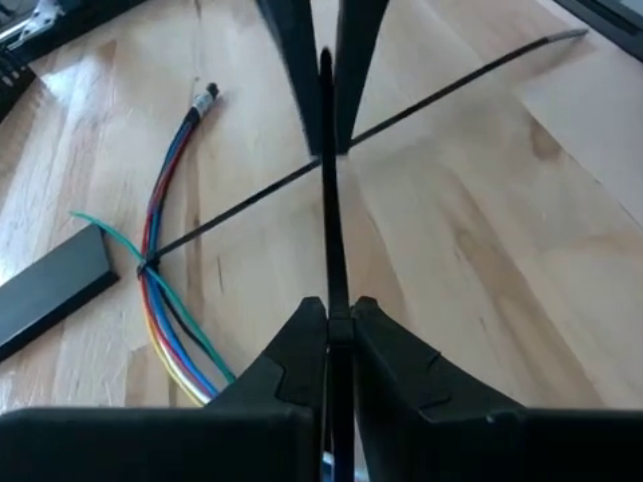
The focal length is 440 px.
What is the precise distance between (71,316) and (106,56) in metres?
0.334

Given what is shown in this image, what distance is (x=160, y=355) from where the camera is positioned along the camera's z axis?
0.201 meters

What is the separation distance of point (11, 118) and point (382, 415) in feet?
1.733

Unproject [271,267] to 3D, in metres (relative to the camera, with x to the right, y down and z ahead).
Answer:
(-0.025, 0.013, 0.213)

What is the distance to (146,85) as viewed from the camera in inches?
14.78

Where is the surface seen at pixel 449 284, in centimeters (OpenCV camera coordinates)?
(5.2, 1.8, 18.0)

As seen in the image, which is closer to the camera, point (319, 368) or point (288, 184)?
point (319, 368)

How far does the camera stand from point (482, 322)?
167 mm

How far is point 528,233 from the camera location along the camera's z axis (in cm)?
18.2

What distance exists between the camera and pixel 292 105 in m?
0.286

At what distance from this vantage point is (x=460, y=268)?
182 mm

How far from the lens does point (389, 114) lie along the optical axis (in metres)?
0.250

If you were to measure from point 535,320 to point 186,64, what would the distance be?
34.0 cm

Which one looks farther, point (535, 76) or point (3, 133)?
point (3, 133)

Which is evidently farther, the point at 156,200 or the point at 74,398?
the point at 156,200

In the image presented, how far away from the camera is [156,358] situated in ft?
0.665

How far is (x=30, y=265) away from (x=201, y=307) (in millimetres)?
136
